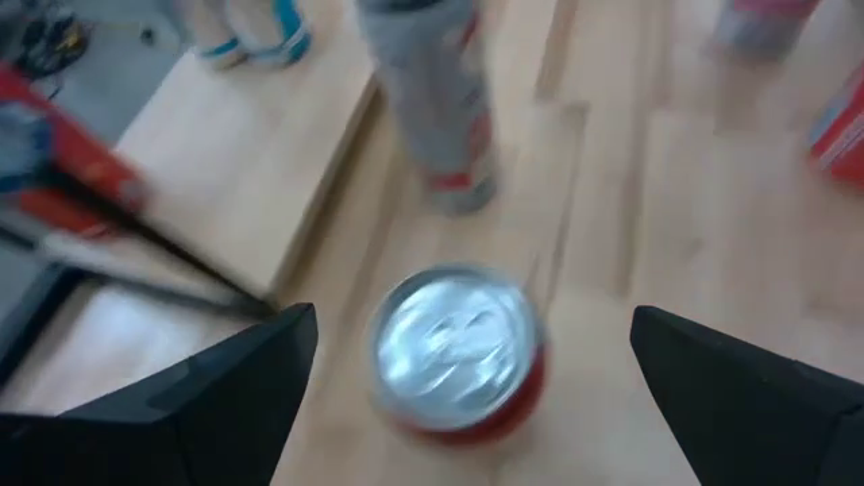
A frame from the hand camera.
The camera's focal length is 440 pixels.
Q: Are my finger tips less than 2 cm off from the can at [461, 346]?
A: no
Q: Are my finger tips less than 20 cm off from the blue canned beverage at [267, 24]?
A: no
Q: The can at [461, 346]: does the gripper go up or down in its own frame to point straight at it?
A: down
